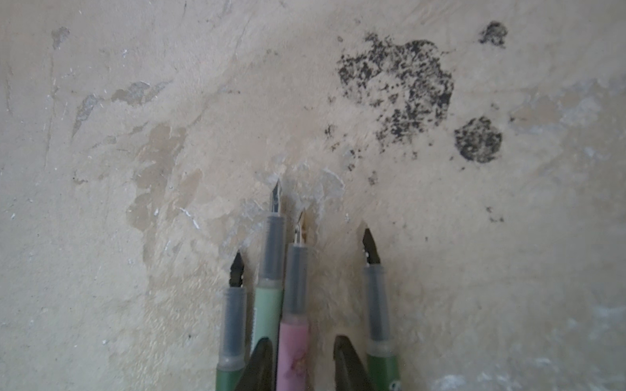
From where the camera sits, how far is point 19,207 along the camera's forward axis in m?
0.160

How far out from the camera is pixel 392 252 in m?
0.114

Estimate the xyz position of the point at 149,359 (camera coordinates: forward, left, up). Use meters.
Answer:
(0.124, 0.080, -0.075)

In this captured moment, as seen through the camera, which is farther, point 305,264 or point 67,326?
point 67,326

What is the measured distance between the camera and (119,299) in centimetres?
13.3

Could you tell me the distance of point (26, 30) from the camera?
196 mm

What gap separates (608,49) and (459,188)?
0.079 meters

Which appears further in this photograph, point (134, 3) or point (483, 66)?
point (134, 3)

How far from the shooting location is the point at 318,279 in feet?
0.386

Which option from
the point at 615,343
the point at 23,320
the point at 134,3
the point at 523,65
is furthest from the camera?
the point at 134,3

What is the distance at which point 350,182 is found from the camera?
12.4 centimetres

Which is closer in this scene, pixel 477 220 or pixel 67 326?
pixel 477 220

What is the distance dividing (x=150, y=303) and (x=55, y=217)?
86 millimetres

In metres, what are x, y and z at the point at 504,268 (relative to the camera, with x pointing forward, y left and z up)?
(0.106, -0.073, -0.027)

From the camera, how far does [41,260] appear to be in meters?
0.148

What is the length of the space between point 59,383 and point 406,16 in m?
0.250

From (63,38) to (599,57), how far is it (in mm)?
310

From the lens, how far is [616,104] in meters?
0.112

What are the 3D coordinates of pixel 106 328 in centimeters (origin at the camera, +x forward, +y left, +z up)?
(13.1, 10.7, -6.5)

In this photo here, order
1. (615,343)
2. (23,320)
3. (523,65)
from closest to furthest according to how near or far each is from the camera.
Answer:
1. (615,343)
2. (523,65)
3. (23,320)

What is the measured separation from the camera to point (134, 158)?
15.1 cm

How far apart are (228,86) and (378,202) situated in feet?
0.333

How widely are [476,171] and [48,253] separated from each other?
0.754ft
